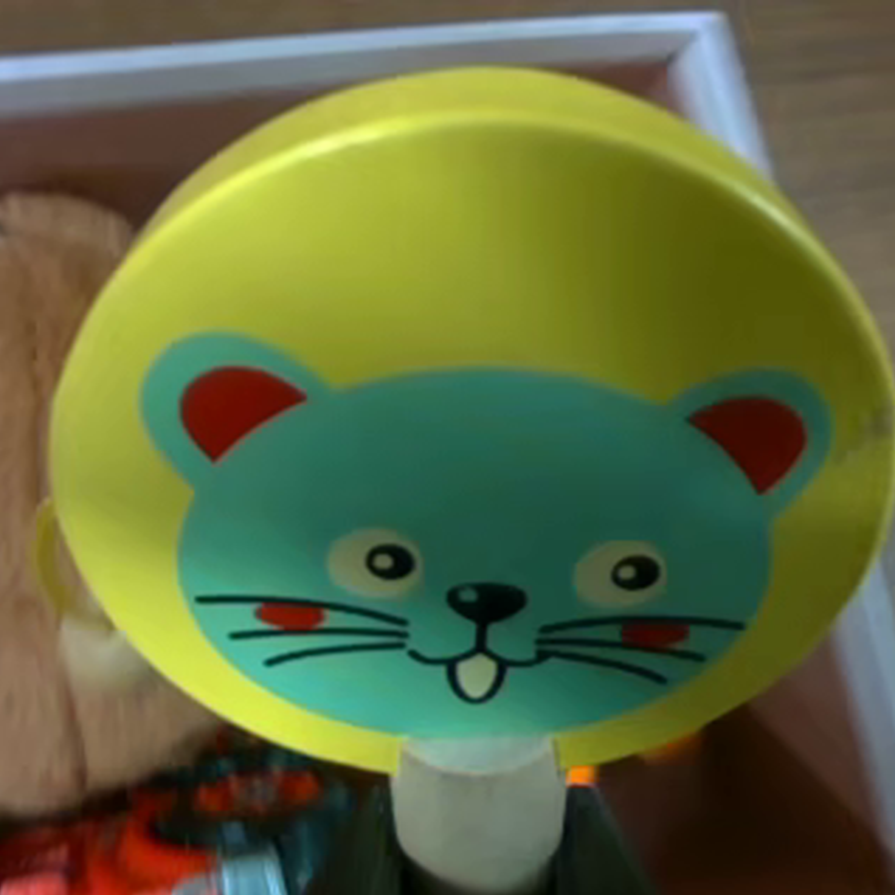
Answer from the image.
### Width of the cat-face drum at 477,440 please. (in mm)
That'd be about 62 mm.

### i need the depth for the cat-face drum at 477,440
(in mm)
It's 68 mm away.

